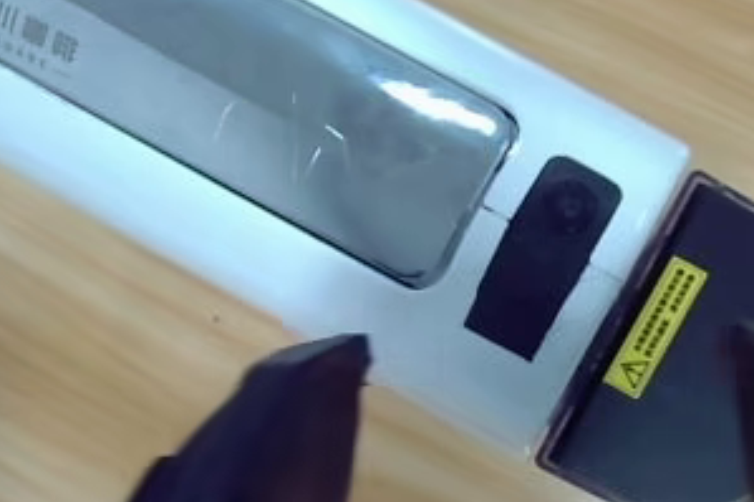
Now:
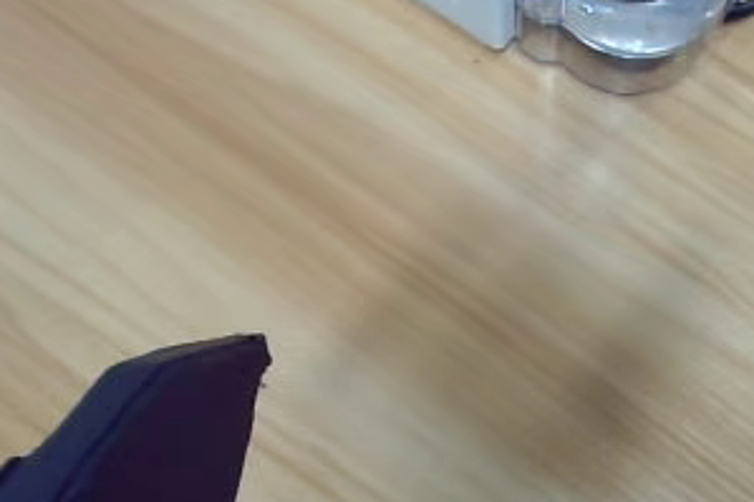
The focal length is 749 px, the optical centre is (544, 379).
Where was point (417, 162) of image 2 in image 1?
out of view
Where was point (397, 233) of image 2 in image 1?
out of view
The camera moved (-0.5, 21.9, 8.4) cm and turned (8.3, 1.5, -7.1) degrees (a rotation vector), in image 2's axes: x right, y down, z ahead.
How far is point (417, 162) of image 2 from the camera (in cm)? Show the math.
Match in image 1: out of view, so can't triangulate
Depth by eye ~ 29.7 cm
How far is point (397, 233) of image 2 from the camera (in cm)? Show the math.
Match in image 1: out of view, so can't triangulate
Depth by eye ~ 29.2 cm
